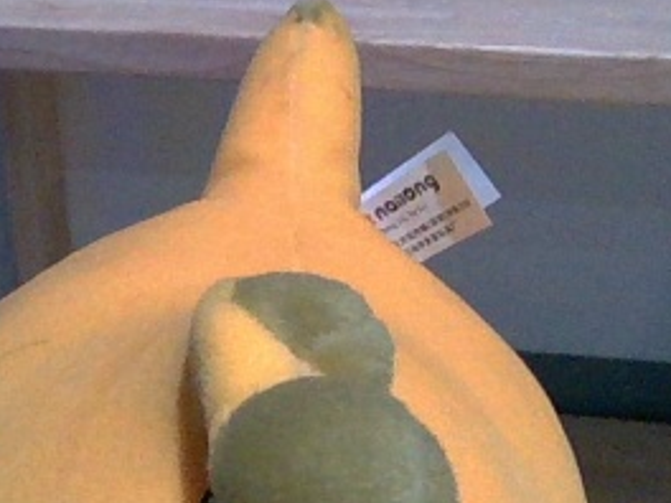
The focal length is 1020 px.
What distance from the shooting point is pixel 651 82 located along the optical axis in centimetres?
33.4

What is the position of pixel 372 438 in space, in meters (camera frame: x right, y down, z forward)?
(0.002, 0.013, 0.073)

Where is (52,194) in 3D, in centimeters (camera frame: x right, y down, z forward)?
(-20.1, -4.1, 69.7)

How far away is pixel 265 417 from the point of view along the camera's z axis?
7.6cm

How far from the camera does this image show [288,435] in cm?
7.4

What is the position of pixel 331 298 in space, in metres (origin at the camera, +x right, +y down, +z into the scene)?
(-0.001, 0.005, 0.102)

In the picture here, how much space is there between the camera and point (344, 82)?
223 millimetres

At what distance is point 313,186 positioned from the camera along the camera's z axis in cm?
20.0

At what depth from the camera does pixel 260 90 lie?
217 millimetres

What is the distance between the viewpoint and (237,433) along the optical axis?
7.6 cm

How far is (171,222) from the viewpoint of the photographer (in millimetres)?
185

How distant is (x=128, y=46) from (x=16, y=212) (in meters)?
0.380

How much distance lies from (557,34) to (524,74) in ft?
0.076

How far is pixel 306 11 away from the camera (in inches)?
9.12
